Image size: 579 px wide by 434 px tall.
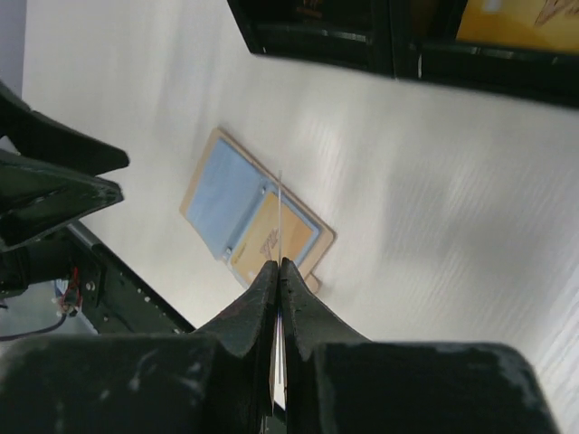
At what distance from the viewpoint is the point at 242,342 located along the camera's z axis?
69mm

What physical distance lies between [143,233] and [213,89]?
199mm

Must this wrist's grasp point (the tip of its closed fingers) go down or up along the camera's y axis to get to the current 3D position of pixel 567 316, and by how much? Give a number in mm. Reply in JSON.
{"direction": "down", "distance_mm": 33}

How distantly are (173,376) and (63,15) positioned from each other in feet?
2.126

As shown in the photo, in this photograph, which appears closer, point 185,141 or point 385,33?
point 385,33

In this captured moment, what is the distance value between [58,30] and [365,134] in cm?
52.6

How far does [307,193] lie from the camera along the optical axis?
28.7 cm

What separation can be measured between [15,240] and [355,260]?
0.236m

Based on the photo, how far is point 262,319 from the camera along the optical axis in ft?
0.281

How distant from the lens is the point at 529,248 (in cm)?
20.1

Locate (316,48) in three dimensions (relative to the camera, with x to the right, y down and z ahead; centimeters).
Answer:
(1.8, -11.5, 23.5)

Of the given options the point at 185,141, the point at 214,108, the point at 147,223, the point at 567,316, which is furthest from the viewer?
the point at 147,223

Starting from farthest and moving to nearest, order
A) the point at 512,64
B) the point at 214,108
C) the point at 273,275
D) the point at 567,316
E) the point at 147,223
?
the point at 147,223
the point at 214,108
the point at 567,316
the point at 512,64
the point at 273,275

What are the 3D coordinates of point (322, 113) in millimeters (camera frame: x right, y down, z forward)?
(25, -82, 272)

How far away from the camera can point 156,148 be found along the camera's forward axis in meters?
0.401

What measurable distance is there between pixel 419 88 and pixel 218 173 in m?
0.194

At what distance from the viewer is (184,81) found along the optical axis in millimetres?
364

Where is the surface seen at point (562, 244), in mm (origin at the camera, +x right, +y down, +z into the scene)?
(149, 13, 192)

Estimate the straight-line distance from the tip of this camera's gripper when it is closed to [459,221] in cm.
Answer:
13.3

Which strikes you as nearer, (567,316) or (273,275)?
(273,275)

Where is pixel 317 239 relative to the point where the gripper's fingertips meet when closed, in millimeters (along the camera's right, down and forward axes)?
(26, -5, 134)

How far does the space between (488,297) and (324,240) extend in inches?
4.68

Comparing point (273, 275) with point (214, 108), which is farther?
point (214, 108)

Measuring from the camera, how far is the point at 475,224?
0.216 m

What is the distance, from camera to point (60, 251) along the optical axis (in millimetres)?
515

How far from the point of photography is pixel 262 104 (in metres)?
0.306

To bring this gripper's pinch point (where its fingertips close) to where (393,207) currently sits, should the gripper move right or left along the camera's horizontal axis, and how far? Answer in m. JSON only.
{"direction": "right", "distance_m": 0.076}
